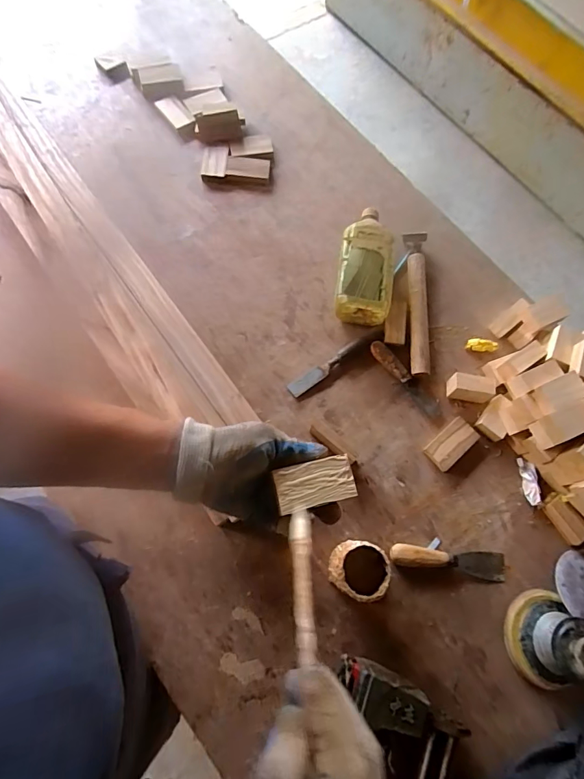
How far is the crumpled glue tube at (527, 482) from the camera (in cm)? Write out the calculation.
Edge pixels: (525, 459), (535, 507)
Real size ~ 7.5 cm
Size in pixels = sqrt((535 - 525)**2 + (507 - 459)**2) = 49 px
Focal length ~ 410 px
Depth = focal length * real size / size in pixels = 410 * 7.5 / 49 = 62.8 cm
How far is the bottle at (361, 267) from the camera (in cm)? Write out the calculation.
Edge pixels: (372, 208), (360, 326)
Real size ~ 20.3 cm
Size in pixels = sqrt((372 - 360)**2 + (326 - 208)**2) = 119 px
Depth = focal length * real size / size in pixels = 410 * 20.3 / 119 = 69.9 cm
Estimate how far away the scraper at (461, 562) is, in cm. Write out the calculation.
Edge pixels: (389, 557), (505, 568)
Real size ~ 16.5 cm
Size in pixels = sqrt((505 - 389)**2 + (568 - 557)**2) = 117 px
Depth = focal length * real size / size in pixels = 410 * 16.5 / 117 = 57.8 cm
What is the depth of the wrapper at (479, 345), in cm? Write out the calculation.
Edge pixels: (465, 343), (498, 348)
Real size ~ 5.7 cm
Size in pixels = sqrt((498 - 465)**2 + (348 - 343)**2) = 33 px
Depth = focal length * real size / size in pixels = 410 * 5.7 / 33 = 70.8 cm
